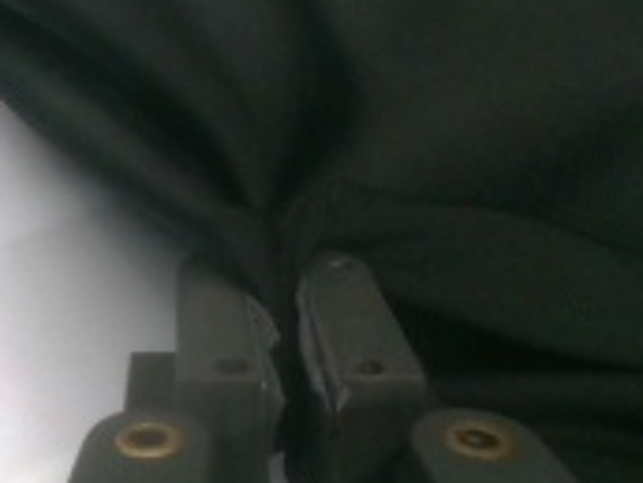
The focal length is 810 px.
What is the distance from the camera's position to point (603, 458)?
132mm

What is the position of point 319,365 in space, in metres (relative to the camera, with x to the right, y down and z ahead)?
(0.000, 0.013, 0.084)

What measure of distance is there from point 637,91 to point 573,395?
0.085 m

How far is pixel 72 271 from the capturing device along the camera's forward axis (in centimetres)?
12.8

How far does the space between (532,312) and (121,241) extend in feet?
0.225

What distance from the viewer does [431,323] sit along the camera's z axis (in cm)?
13.1

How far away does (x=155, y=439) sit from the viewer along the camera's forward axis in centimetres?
7.0

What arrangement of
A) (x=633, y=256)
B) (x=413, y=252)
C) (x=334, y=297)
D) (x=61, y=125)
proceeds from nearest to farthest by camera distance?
(x=334, y=297), (x=61, y=125), (x=413, y=252), (x=633, y=256)

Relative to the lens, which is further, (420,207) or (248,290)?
(420,207)

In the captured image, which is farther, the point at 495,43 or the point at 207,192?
the point at 495,43

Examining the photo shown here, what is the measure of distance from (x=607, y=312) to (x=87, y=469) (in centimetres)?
11.0

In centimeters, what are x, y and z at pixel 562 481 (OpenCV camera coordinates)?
(1.9, 2.0, 7.0)

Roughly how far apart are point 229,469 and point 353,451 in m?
0.012

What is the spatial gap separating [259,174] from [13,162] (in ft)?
0.139

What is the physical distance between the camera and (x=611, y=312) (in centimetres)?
15.1

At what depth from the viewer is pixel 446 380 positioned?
132 millimetres

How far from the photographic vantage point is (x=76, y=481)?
0.063 metres

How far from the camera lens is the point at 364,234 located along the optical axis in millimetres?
134

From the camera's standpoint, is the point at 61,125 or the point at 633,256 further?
the point at 633,256

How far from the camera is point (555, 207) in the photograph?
169 millimetres

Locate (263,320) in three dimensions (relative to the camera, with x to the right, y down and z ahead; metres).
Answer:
(-0.007, 0.009, 0.094)

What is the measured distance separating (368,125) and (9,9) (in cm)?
6.7

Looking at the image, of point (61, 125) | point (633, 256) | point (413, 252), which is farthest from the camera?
point (633, 256)
